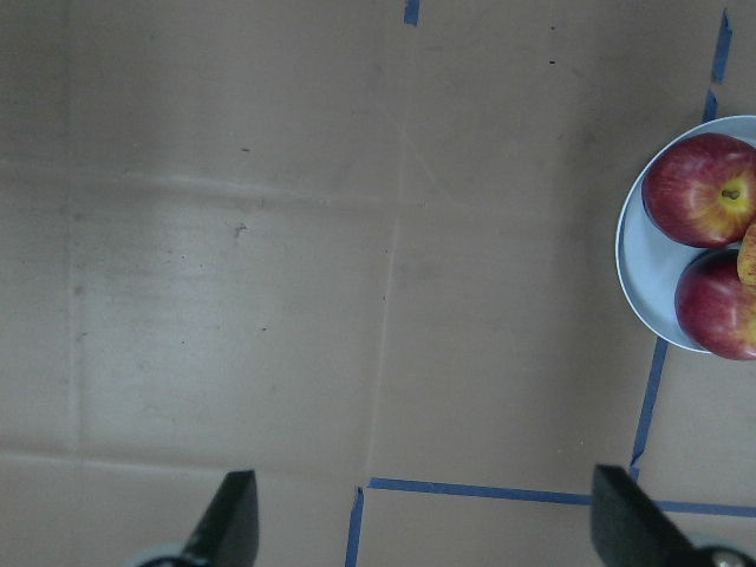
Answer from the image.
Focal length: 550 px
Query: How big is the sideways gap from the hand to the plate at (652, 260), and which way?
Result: right by 20.3 cm
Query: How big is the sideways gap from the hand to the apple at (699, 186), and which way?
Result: right by 19.6 cm
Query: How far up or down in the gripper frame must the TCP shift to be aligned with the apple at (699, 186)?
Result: up by 10.4 cm
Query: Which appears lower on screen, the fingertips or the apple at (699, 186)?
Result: the fingertips
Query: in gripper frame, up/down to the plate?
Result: up by 5.1 cm
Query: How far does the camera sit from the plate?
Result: 43.3 cm
